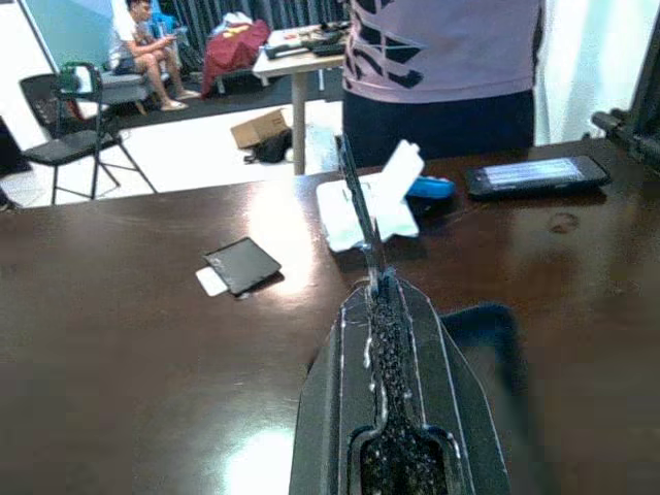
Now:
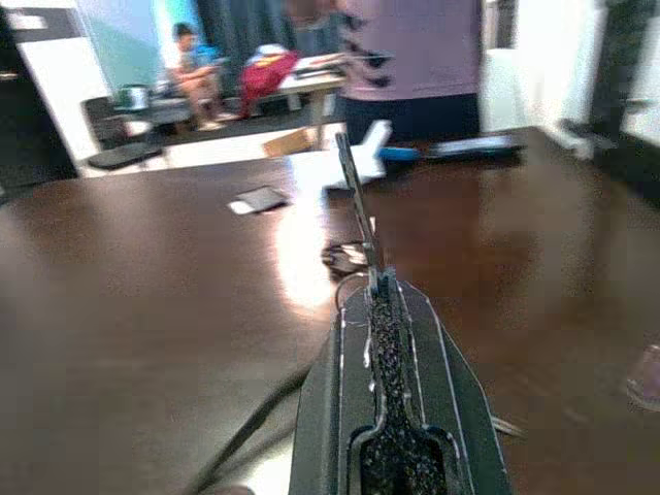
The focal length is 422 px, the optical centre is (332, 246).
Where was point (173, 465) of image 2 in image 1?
out of view
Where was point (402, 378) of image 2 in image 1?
on the gripper
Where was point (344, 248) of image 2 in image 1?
hidden
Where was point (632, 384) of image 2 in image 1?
out of view
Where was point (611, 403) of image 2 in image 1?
out of view
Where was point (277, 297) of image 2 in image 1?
out of view
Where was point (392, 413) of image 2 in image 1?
on the gripper
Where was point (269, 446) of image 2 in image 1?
out of view
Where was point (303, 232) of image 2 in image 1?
hidden
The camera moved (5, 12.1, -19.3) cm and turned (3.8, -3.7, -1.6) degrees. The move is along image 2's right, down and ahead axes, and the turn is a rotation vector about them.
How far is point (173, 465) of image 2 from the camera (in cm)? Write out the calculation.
Same point in image 1: out of view, so can't triangulate
Estimated depth ≈ 24.9 cm
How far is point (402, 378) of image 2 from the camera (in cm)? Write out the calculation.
Same point in image 1: it moves with the camera, so can't triangulate
Estimated depth ≈ 7.3 cm
